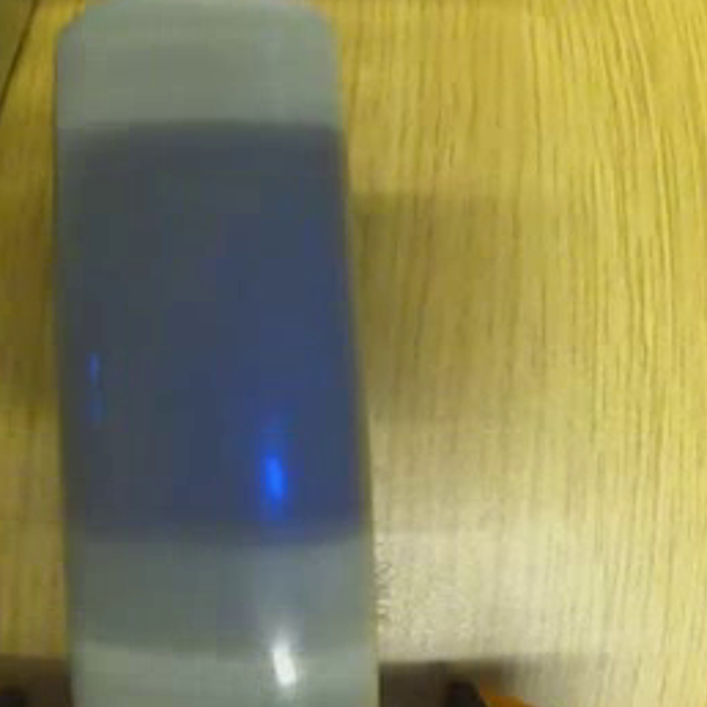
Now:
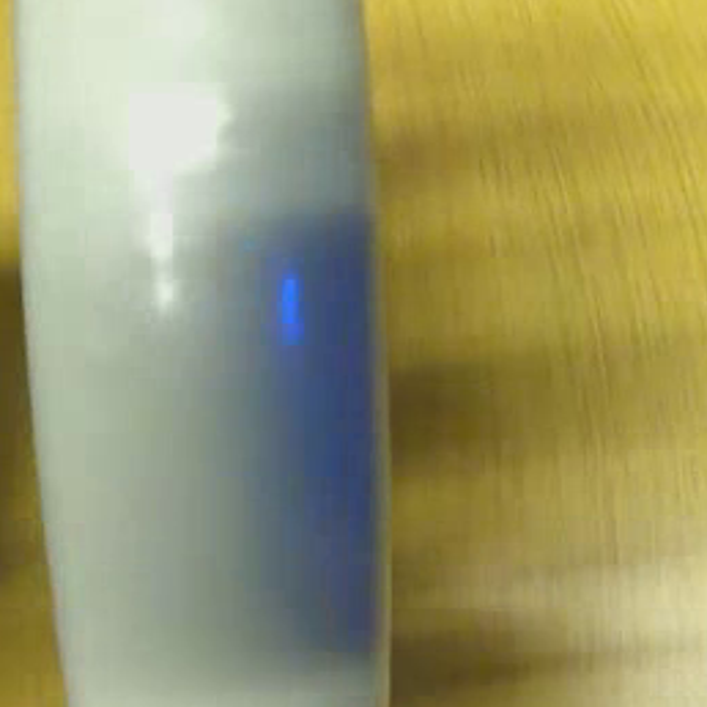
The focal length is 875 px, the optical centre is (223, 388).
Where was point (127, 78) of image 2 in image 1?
moved
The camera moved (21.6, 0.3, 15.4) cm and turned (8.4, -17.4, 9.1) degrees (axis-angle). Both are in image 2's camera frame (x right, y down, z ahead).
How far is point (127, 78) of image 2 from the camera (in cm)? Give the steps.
Same point in image 1: it moved, so can't triangulate
Depth ~ 7.7 cm
